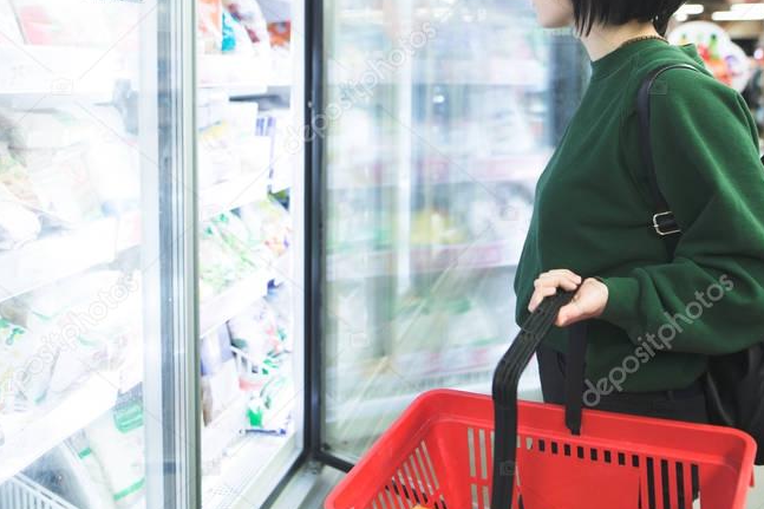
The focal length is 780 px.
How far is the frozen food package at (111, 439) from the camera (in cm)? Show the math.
Edges: (121, 393), (124, 505)
Actual size ~ 25.5 cm
Size in pixels = sqrt((124 - 121)**2 + (505 - 393)**2) = 112 px
Depth = focal length * actual size / size in pixels = 780 * 25.5 / 112 = 177.6 cm
